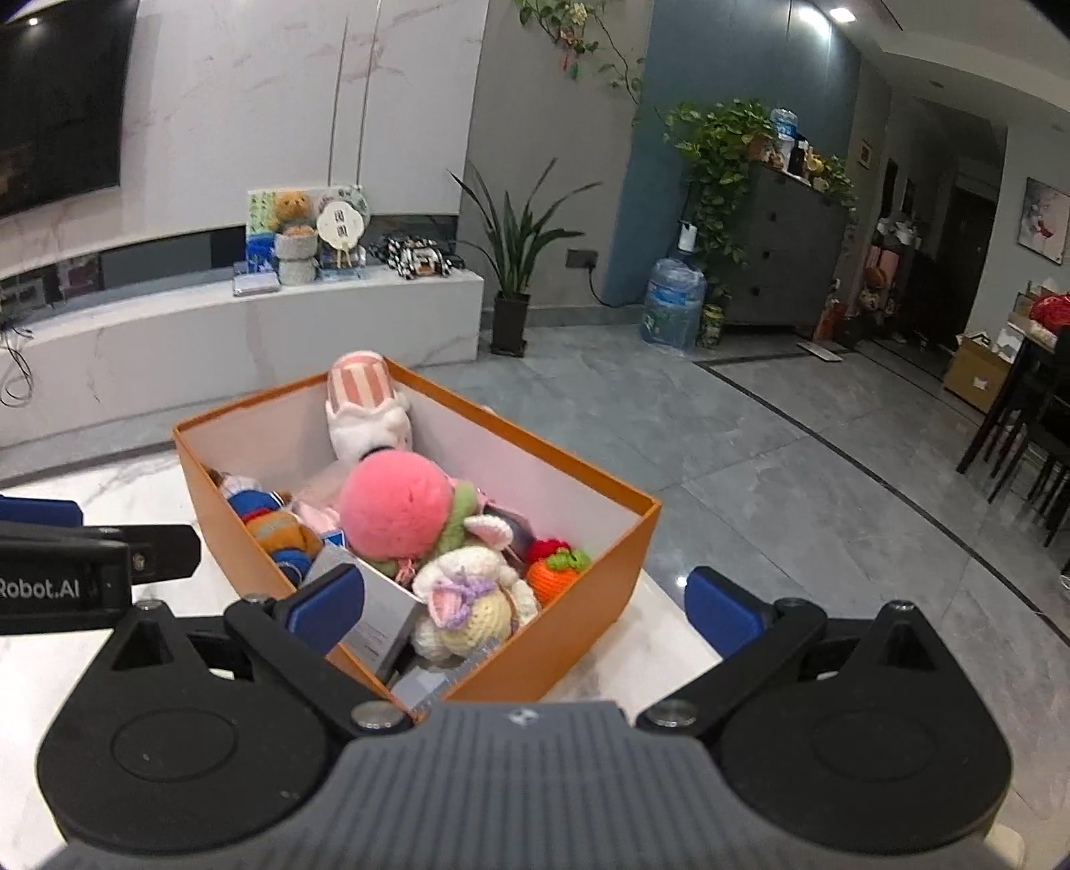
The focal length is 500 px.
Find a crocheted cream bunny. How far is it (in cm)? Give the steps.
Position in the image: (477, 599)
Endpoints: (417, 621), (519, 578)
Size in the image = sqrt((519 - 417)^2 + (621 - 578)^2) = 111 px
Actual size ≈ 7.1 cm
Distance from the camera = focal length * actual size / size in the image = 500 * 7.1 / 111 = 32.0 cm
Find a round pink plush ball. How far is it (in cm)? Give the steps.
Position in the image: (395, 500)
Endpoints: (376, 559), (411, 452)
Size in the image = sqrt((411 - 376)^2 + (559 - 452)^2) = 113 px
Actual size ≈ 7.7 cm
Distance from the camera = focal length * actual size / size in the image = 500 * 7.7 / 113 = 34.1 cm
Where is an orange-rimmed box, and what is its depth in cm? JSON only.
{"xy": [273, 436], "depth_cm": 39.7}
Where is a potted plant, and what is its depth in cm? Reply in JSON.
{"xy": [518, 239], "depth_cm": 167.0}
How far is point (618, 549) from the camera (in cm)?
28.8
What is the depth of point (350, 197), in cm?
145.0
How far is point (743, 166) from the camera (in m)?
1.91
